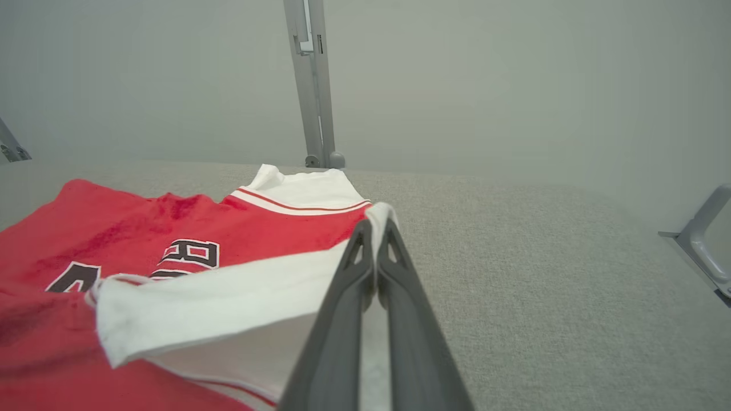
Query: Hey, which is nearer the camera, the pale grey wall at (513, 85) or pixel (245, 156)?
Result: pale grey wall at (513, 85)
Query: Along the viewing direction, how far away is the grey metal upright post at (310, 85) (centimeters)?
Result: 55.5
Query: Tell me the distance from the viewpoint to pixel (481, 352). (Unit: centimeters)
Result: 18.8
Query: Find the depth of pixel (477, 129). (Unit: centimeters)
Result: 56.9
